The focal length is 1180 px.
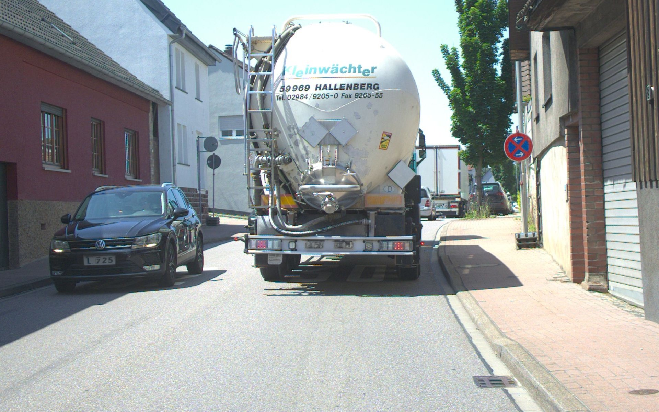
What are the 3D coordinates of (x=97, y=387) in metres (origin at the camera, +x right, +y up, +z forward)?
(-1.72, -1.38, 8.80)

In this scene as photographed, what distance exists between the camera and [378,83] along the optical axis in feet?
51.4

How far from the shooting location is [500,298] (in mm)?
15025

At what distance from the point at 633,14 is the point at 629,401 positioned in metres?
6.20

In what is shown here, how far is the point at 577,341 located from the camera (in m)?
10.2

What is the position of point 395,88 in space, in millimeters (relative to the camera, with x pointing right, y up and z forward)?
(914, 1504, 15742)

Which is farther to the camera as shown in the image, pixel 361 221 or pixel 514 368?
pixel 361 221

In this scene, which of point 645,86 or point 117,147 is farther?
point 117,147

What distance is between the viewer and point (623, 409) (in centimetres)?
724

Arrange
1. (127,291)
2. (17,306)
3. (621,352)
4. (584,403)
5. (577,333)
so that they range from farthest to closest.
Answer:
(127,291), (17,306), (577,333), (621,352), (584,403)

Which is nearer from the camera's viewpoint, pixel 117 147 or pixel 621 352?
pixel 621 352

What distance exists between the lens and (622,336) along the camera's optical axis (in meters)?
10.5

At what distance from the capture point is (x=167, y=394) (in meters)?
8.57

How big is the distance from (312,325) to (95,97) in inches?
735

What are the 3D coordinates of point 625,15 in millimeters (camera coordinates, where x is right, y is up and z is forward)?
(3313, 2050, 13071)

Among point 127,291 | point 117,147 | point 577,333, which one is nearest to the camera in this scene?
point 577,333

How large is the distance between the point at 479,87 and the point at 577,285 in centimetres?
2840

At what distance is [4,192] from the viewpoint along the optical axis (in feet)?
76.1

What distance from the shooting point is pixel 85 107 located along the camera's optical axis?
95.0ft

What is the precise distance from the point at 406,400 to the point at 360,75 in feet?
26.1

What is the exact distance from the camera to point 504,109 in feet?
146

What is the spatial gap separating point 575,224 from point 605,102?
8.22 feet

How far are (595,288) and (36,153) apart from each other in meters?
13.7
